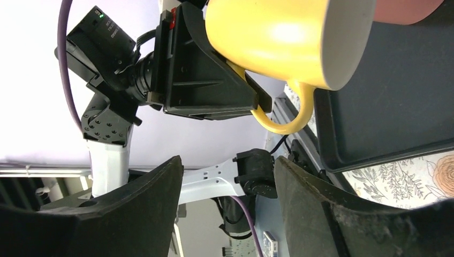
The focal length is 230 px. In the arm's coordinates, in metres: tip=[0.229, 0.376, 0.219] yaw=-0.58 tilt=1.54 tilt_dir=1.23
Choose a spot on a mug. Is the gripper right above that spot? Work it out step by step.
Mug: pixel (279, 37)
Spot straight below the gripper: right of the image
Gap right in the image ~ 0.051 m, after correcting for the viewing angle (in raw pixels, the point is left of the landing spot)
Gap up in the image ~ 0.056 m
Image right, in the arm's axes = (cos(yaw), sin(yaw)) = (cos(-0.58), sin(-0.58)) = (0.836, -0.548)
Image up, in the arm's axes = (-sin(yaw), cos(yaw)) = (0.548, 0.836)
Move = gap right * image right + gap up * image up = 0.051 * (0.836, -0.548) + 0.056 * (0.548, 0.836) = (0.073, 0.019) m
New position = tip + move = (0.229, 0.376) + (0.073, 0.019) = (0.302, 0.395) m
Distance to move = sqrt(0.073**2 + 0.019**2) = 0.075 m
Lined up (within 0.02 m)? 0.075 >= 0.02, so no
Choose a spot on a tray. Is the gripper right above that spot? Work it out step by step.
Tray: pixel (385, 107)
Spot straight below the gripper: right of the image
Gap right in the image ~ -0.083 m
Gap up in the image ~ 0.105 m
Image right, in the arm's axes = (cos(yaw), sin(yaw)) = (cos(-0.58), sin(-0.58)) = (0.836, -0.548)
Image up, in the arm's axes = (-sin(yaw), cos(yaw)) = (0.548, 0.836)
Move = gap right * image right + gap up * image up = -0.083 * (0.836, -0.548) + 0.105 * (0.548, 0.836) = (-0.012, 0.133) m
New position = tip + move = (0.229, 0.376) + (-0.012, 0.133) = (0.217, 0.509) m
Distance to move = sqrt((-0.012)**2 + 0.133**2) = 0.134 m
Lined up (within 0.02 m)? 0.134 >= 0.02, so no
